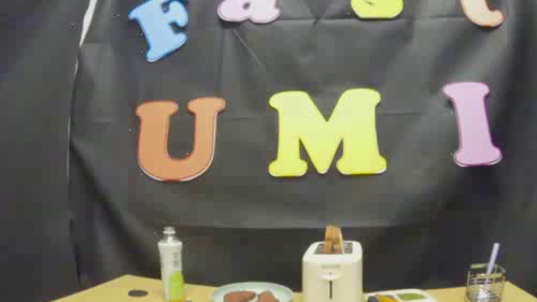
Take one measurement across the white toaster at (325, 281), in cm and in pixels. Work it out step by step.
Actual size ≈ 12.1 cm
Opposite edges: (301, 281), (362, 281)
Size in pixels = 362 - 301 = 61 px
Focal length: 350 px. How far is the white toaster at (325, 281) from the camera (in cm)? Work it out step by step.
Depth = focal length · actual size / size in pixels = 350 · 12.1 / 61 = 69.4 cm
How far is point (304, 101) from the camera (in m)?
1.037
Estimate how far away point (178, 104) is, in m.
1.098
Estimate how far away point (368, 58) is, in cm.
101.9
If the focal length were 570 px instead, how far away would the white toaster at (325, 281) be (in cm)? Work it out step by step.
Depth = focal length · actual size / size in pixels = 570 · 12.1 / 61 = 113.1 cm
